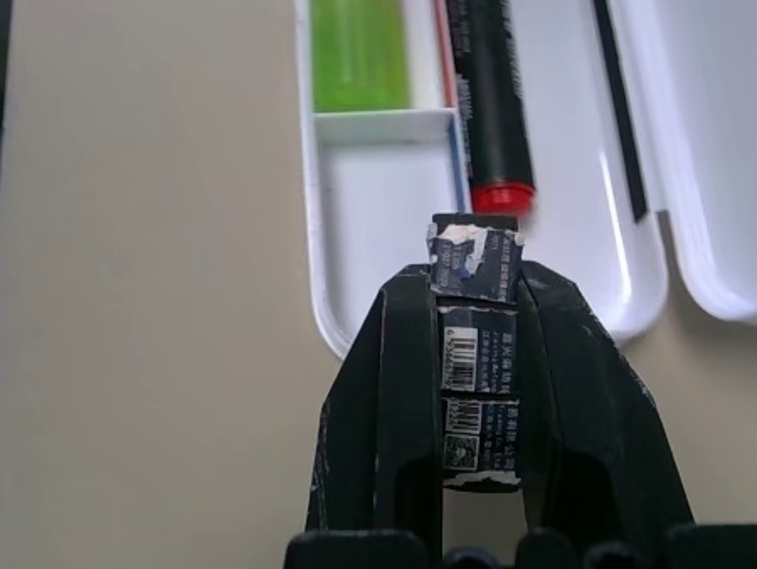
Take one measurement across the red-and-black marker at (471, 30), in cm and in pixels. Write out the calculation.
Real size ≈ 1.6 cm
Edges: (449, 34), (509, 25)
Size in the image = √((509 − 449)² + (34 − 25)²) = 61 px
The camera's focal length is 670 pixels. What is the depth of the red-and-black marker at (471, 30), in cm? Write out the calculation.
Depth = focal length × real size ÷ size in the image = 670 × 1.6 ÷ 61 = 17.6 cm
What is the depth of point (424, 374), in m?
0.09
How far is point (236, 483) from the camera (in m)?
0.15
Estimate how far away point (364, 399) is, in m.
0.09
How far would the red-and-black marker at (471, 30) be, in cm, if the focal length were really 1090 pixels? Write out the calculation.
Depth = focal length × real size ÷ size in the image = 1090 × 1.6 ÷ 61 = 28.6 cm
